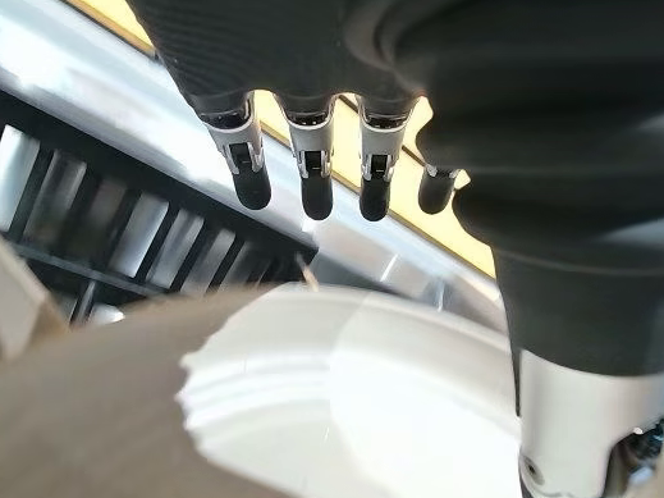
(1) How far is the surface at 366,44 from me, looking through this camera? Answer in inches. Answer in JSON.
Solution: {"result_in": 2.6}
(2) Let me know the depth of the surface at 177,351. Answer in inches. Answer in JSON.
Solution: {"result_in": 5.2}
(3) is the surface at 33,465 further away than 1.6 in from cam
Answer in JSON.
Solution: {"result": true}
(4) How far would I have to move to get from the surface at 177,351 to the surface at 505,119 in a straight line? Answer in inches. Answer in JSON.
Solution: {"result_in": 4.7}
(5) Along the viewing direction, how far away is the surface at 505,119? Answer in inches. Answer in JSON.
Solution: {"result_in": 2.1}
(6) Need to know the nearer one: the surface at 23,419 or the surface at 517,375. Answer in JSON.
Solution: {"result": "surface at 517,375"}
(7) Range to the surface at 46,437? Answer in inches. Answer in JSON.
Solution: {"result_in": 4.0}
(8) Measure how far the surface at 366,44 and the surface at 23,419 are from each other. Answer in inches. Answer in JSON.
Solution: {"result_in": 4.7}
